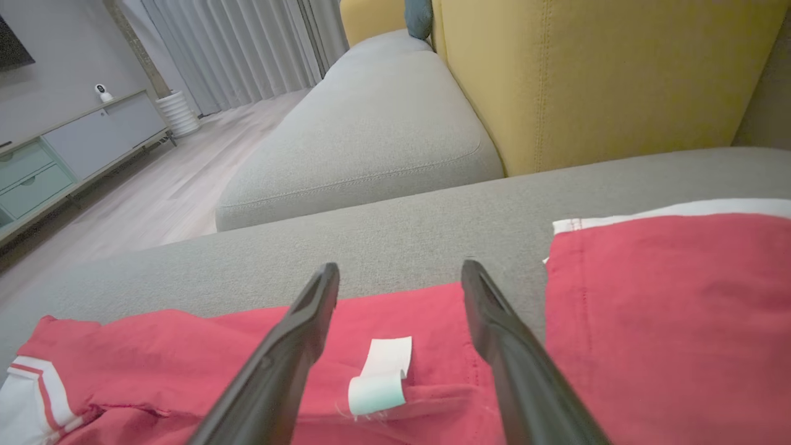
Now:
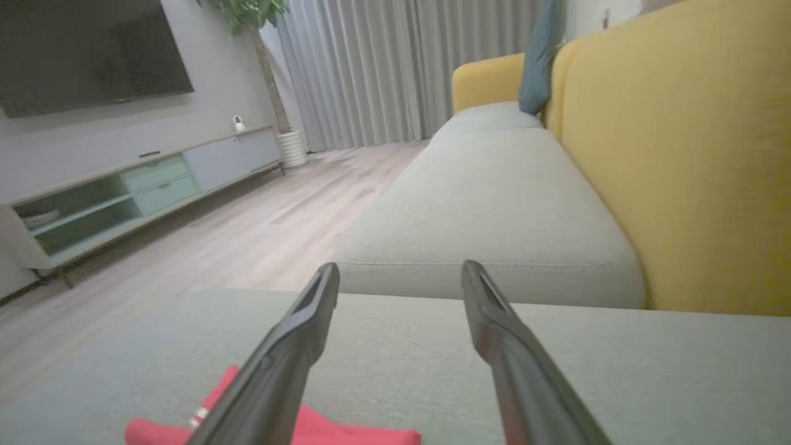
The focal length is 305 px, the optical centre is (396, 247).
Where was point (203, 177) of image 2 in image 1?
[74, 163]
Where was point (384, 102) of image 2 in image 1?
[274, 46]
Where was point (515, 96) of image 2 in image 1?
[403, 22]
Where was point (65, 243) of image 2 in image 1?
out of view
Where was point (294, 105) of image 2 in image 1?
[168, 63]
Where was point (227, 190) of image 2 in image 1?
[111, 174]
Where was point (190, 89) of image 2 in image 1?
[29, 59]
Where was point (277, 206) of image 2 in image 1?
[173, 179]
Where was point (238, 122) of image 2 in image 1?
[103, 92]
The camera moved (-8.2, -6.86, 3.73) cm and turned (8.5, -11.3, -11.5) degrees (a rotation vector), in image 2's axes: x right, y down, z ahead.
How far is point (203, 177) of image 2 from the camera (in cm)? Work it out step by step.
Match in image 1: (74, 163)
Lens distortion: too large to triangulate
Estimated depth ≈ 224.5 cm
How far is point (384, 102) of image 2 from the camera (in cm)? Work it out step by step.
Match in image 1: (274, 46)
Lens distortion: small
Corrected for the turn = (274, 46) rotated by (-8.5, 11.3, 11.5) degrees = (378, 100)
Parallax in x = 378 − 384 = -6 px, too small to triangulate
Estimated depth ≈ 352.1 cm
